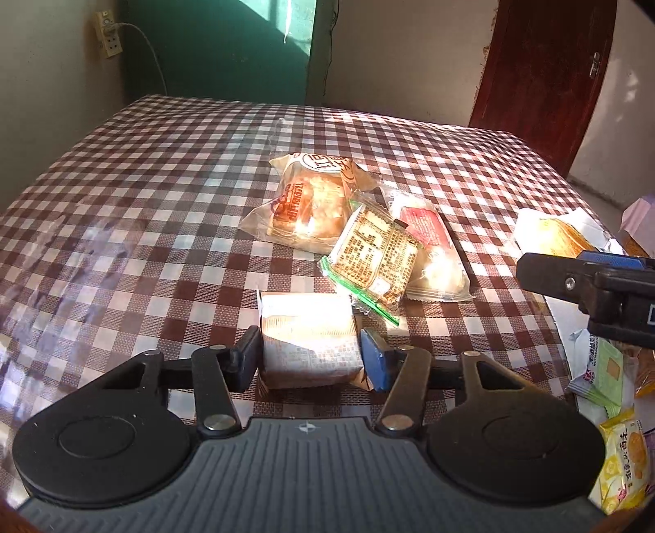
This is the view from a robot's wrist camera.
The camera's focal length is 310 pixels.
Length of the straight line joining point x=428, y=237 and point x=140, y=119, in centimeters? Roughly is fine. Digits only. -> 47
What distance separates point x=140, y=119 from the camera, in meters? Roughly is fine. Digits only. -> 0.40
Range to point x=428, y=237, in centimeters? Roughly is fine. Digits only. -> 21
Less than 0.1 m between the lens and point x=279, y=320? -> No
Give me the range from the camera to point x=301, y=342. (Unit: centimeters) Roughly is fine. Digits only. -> 14
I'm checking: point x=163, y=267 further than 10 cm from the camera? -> Yes
